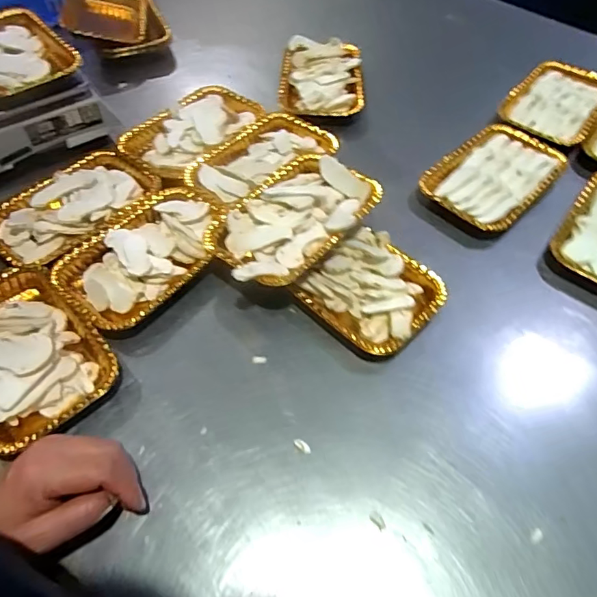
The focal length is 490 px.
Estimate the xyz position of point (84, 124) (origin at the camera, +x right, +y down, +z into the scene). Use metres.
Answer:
(-0.268, -0.219, 0.615)

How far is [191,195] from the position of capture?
578 mm

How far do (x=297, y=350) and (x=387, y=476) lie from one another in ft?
0.474

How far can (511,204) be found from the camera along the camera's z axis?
0.570m

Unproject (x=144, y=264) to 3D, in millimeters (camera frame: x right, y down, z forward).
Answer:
(-158, -35, 508)

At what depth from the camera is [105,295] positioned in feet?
1.648

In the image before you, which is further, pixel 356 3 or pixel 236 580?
pixel 356 3

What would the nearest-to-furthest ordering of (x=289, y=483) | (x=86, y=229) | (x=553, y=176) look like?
(x=289, y=483)
(x=86, y=229)
(x=553, y=176)

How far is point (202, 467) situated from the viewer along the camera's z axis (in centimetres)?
42.0

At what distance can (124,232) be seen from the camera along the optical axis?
540 millimetres

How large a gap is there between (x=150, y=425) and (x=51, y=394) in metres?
0.091

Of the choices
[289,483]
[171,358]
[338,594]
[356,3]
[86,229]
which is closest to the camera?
[338,594]

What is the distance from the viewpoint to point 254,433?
1.426ft

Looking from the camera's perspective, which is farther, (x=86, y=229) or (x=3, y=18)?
(x=3, y=18)

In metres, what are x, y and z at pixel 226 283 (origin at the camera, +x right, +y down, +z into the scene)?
(-0.077, -0.016, 0.523)

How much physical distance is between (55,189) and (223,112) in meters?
0.238

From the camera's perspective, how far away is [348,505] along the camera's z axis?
0.400m

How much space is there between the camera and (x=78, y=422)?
0.433 metres

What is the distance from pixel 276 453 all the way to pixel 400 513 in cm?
11.2

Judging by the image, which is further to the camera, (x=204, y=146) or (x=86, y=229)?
(x=204, y=146)

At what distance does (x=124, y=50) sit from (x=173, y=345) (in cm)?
53.3

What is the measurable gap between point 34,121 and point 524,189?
59.7cm

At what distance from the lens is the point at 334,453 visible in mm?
425
